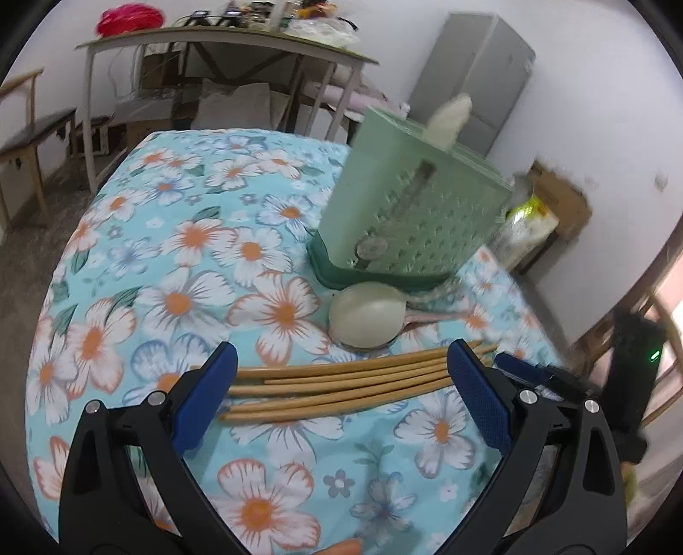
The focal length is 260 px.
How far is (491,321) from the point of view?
27.2 centimetres

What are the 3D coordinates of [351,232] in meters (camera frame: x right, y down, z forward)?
(0.006, -0.029, 0.191)

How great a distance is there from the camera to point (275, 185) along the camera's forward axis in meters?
0.28

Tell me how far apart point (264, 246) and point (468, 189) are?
0.17 m

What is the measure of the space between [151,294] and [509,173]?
2392mm

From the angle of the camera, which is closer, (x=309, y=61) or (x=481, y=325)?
(x=481, y=325)

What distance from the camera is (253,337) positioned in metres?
0.16

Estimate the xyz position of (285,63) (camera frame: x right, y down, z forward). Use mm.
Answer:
(-378, -1382, 1306)

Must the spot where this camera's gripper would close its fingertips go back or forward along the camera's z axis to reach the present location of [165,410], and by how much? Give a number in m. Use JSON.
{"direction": "back", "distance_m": 0.074}

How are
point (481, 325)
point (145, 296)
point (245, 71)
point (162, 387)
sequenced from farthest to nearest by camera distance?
point (245, 71) > point (481, 325) > point (145, 296) > point (162, 387)

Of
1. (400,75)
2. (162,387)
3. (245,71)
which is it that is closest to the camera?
(162,387)

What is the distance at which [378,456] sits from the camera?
0.13m

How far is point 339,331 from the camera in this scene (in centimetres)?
18.7

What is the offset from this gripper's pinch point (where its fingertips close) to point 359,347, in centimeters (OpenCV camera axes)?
(1.2, 2.0, 5.4)

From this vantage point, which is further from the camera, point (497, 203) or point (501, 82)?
point (501, 82)

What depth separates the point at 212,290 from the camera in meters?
0.16

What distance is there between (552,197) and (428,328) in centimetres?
163.9

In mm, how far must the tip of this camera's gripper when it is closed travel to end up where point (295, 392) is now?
48

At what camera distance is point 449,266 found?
26.3 cm

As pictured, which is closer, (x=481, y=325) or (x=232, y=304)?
(x=232, y=304)

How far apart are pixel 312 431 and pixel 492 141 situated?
2.46m

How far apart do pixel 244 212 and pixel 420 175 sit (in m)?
0.16

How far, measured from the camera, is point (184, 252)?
0.18 metres

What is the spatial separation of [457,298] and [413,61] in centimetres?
236.3

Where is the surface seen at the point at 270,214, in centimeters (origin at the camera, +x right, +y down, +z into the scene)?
(-7.0, -5.6, 24.5)

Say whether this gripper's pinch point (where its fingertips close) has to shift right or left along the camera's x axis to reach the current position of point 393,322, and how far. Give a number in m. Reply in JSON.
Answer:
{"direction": "right", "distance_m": 0.038}

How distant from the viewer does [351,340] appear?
0.605ft
